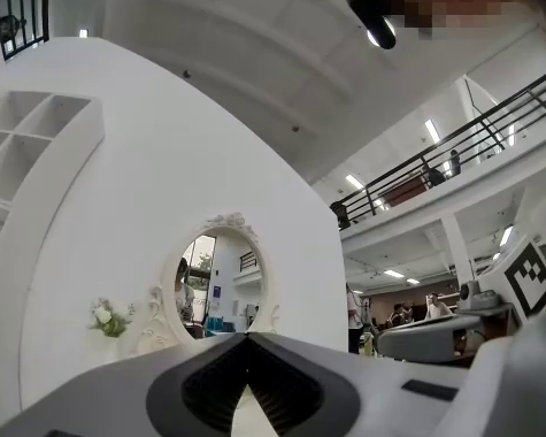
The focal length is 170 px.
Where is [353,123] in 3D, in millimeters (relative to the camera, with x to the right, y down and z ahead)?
(2246, -2635, 4483)

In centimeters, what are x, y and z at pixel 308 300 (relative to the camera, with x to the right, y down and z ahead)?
(23.6, 51.0, 101.4)

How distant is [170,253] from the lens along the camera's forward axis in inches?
25.64

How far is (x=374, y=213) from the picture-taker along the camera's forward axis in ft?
11.118

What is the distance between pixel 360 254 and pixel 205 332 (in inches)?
163.09

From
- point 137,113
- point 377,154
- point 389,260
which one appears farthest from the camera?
point 377,154

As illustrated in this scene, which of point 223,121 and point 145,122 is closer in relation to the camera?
point 145,122

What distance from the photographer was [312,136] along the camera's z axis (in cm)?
495.7

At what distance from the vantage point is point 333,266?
1.344 metres

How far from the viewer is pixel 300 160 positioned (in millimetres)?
5634

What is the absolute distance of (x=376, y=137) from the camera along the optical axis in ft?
15.174

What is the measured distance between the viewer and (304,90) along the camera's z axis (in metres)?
3.970

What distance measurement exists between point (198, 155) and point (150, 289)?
821mm

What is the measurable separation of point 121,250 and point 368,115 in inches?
223.44

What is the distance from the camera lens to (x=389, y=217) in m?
3.027

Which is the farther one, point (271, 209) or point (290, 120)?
point (290, 120)

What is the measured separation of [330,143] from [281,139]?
4.790 ft

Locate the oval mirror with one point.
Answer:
[218,278]
